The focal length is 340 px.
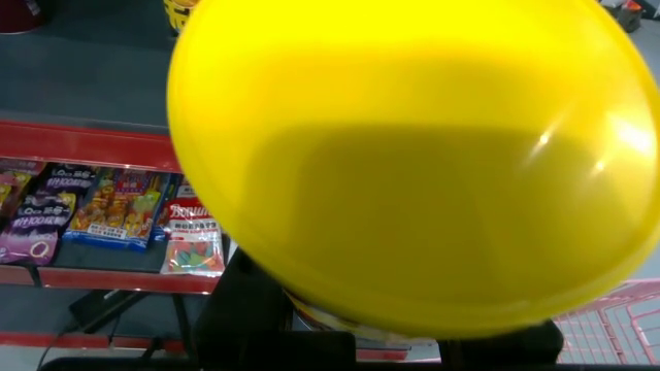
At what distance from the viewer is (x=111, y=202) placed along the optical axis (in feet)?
2.354

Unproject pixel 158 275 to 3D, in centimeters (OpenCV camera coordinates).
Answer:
(-34.1, 17.9, 67.9)

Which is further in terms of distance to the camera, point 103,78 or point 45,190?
point 45,190

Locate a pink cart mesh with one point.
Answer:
[619,330]

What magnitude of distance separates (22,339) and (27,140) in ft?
3.036

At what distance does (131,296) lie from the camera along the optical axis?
99.4cm

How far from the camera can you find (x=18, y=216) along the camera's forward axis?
699mm

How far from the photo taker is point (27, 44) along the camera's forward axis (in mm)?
411

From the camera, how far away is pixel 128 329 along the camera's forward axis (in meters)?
0.976

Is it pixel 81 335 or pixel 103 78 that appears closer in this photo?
pixel 103 78

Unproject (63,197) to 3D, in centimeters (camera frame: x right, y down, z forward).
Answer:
(-57.3, 2.3, 73.1)

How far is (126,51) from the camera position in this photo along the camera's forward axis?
42.3 cm

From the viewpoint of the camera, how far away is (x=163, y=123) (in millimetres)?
356

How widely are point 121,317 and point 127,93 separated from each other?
2.850 ft

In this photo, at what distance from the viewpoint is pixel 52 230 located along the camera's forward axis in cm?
68.7

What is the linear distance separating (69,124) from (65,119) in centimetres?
1.0

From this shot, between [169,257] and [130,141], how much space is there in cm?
41.2

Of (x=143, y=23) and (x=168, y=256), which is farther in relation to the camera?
(x=168, y=256)
